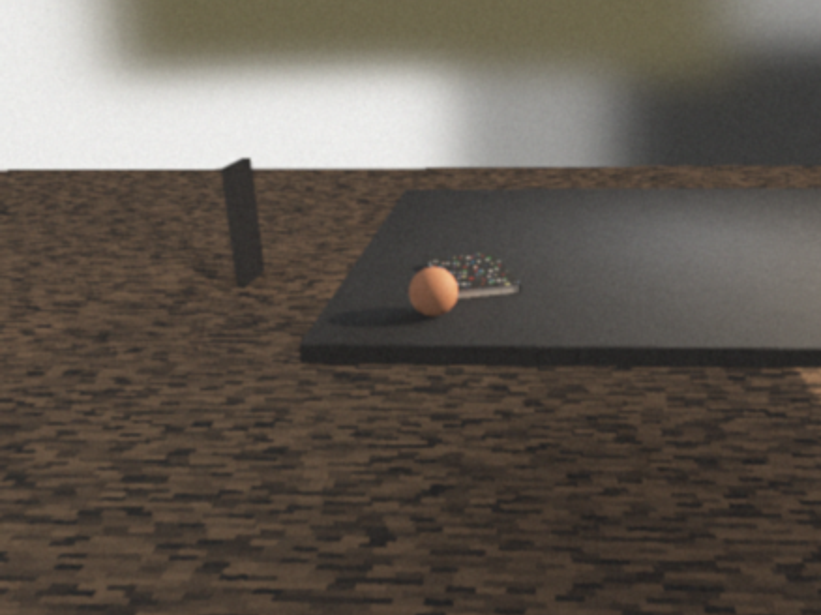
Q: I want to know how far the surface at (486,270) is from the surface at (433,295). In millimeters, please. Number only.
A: 200
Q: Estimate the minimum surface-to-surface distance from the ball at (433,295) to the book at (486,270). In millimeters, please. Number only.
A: 29
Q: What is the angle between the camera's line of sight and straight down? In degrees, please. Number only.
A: 69
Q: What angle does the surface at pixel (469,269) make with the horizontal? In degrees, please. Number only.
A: 0
